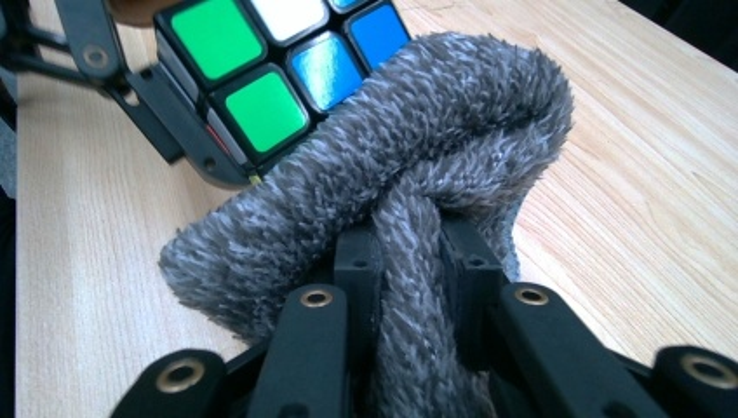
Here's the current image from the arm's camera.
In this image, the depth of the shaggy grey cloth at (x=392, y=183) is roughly 0.088 meters.
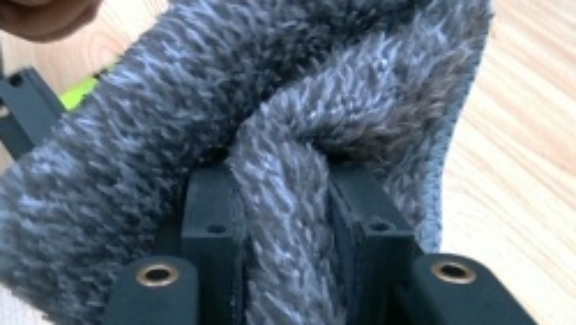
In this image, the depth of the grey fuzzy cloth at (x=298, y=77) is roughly 0.087 meters.
